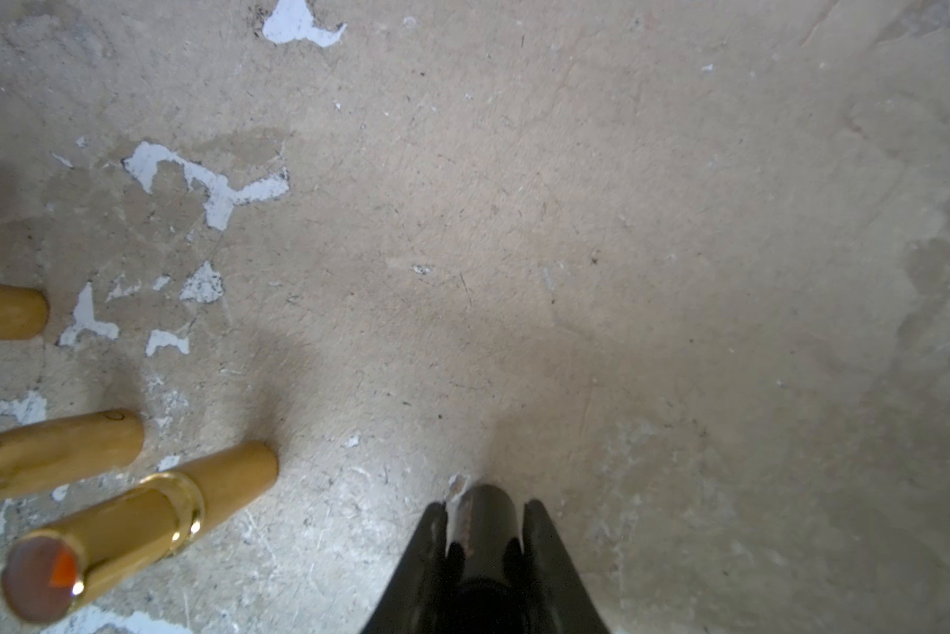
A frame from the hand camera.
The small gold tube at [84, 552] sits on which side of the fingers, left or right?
Left.
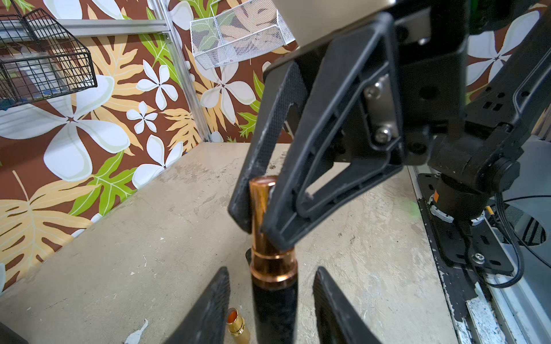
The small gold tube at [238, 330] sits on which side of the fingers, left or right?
Left.
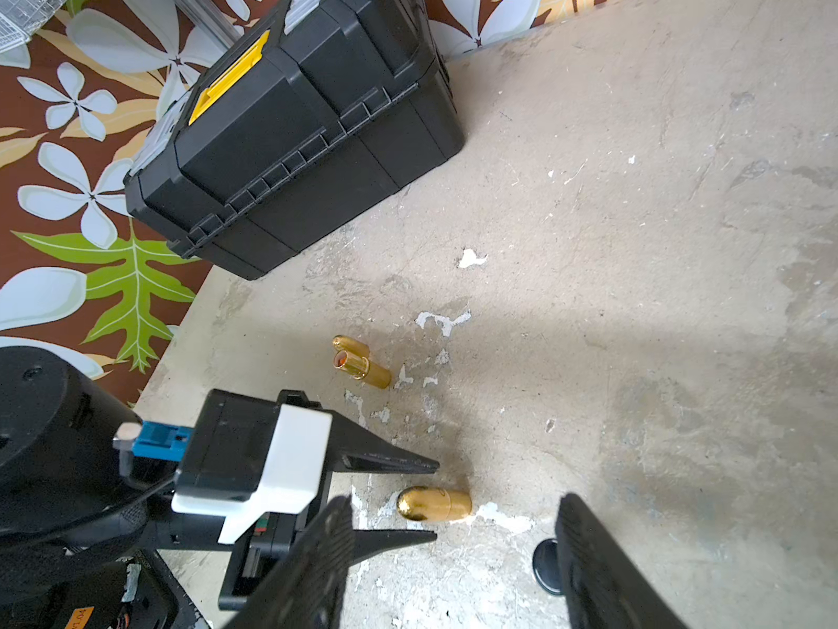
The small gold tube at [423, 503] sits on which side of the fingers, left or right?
Left.
